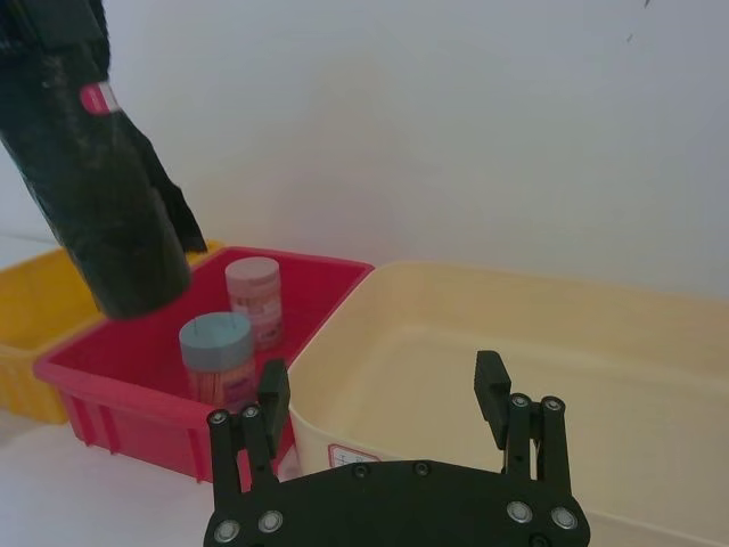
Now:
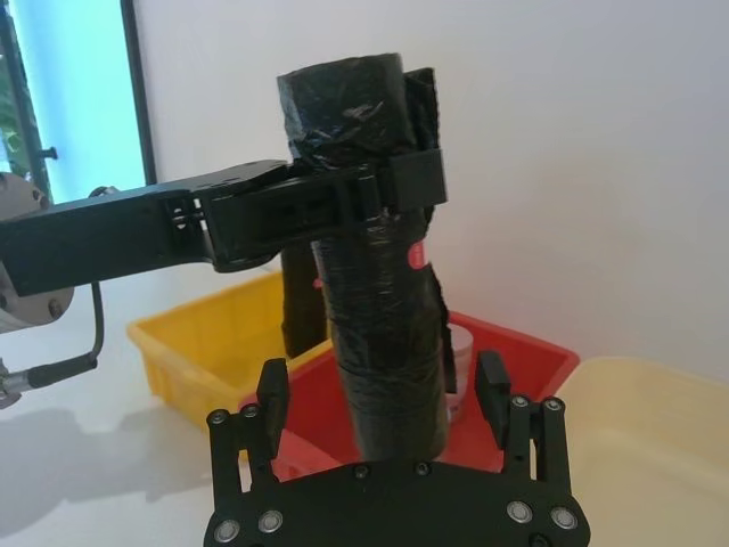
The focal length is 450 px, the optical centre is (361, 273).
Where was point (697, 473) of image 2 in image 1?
[469, 341]
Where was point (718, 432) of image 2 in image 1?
[478, 305]
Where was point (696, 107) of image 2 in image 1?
[425, 39]
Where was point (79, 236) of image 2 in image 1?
out of view
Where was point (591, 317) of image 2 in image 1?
[385, 235]
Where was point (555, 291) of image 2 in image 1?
[353, 217]
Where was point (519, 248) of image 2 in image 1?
[318, 183]
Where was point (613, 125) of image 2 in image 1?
[369, 59]
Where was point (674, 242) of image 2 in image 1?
[432, 158]
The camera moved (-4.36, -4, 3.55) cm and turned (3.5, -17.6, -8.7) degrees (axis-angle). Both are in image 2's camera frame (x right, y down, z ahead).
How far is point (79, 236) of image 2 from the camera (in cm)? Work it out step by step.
Match in image 1: out of view, so can't triangulate
Depth by eye ~ 14.5 cm
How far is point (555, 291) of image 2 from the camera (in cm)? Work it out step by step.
Match in image 1: (353, 217)
Lens distortion: small
Without the rotation = (353, 217) rotated by (-3.5, 17.6, 8.7) degrees = (501, 253)
Disparity in x = 501 - 555 = -54 px
Pixels from centre = 501 - 361 = 140 px
Depth = (focal length * move right - pixels from centre * move ahead) / disparity = (450 * (-4.36) - 140 * 3.55) / (-54) = (-1962 - 497) / (-54) = -2459 / (-54) = 45.5 cm
